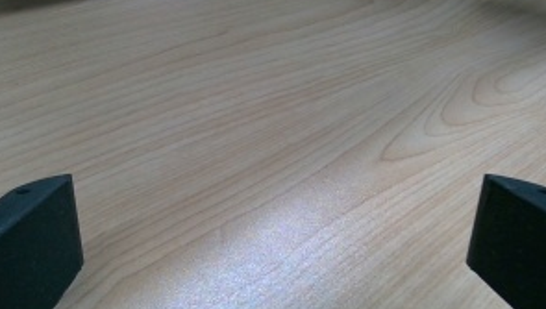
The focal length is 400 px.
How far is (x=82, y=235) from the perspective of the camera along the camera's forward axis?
162 millimetres

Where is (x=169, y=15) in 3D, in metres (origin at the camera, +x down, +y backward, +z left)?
(-0.120, -0.344, 0.090)

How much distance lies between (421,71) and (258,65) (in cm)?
12.5

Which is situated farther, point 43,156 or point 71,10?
point 71,10

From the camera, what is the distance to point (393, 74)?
309 mm

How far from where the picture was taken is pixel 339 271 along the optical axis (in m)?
0.168

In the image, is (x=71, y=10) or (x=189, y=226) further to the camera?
(x=71, y=10)

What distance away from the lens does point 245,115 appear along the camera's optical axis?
9.64 inches

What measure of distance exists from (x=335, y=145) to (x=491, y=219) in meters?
0.142

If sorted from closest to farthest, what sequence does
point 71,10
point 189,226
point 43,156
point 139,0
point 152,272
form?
point 152,272
point 189,226
point 43,156
point 71,10
point 139,0

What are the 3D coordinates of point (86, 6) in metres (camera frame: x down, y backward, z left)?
(-0.130, -0.339, 0.164)

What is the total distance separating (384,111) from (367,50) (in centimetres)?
8.9

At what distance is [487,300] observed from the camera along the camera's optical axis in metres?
0.168

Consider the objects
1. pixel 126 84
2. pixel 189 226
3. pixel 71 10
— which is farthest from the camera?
pixel 71 10

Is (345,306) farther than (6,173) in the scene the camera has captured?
No

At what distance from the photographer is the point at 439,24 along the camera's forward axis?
0.399 m

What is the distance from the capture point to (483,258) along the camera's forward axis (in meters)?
0.096

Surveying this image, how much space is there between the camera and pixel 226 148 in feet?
0.716

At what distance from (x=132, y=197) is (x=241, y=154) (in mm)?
63

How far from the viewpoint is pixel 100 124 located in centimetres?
21.9

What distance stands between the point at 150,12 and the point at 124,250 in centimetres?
25.3

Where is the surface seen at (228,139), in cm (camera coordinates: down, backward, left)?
(-0.8, -22.4, 2.5)

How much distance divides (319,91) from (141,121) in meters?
0.120
